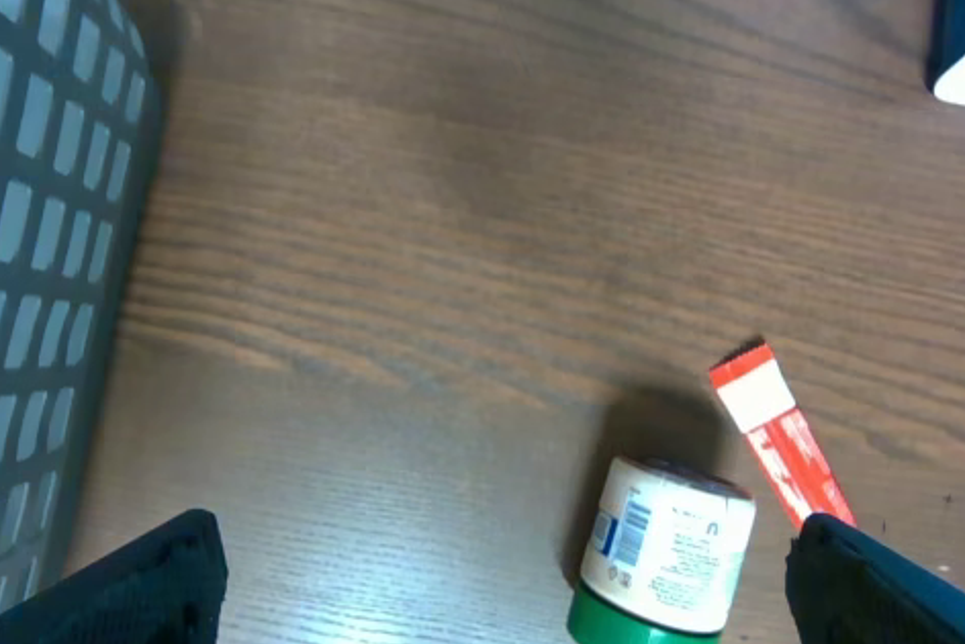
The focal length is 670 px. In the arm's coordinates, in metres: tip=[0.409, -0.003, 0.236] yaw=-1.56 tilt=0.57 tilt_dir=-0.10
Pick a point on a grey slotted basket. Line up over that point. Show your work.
Grey slotted basket: pixel (3, 107)
Where the gripper would land: (465, 434)
Offset right in the image ≈ -0.147 m
Offset up in the image ≈ 0.109 m
Image right, in the arm's axes = (cos(yaw), sin(yaw)) = (cos(-1.56), sin(-1.56)) = (0.011, -1.000)
Image up, in the arm's axes = (-sin(yaw), cos(yaw)) = (1.000, 0.011)
Move = offset right * image right + offset up * image up = -0.147 * (0.011, -1.000) + 0.109 * (1.000, 0.011) = (0.107, 0.148) m
New position = tip + move = (0.409, -0.003) + (0.107, 0.148) = (0.516, 0.145) m
Length of the move = sqrt(0.107^2 + 0.148^2) = 0.183 m
Lined up already (within 0.02 m)? 0.183 >= 0.02, so no
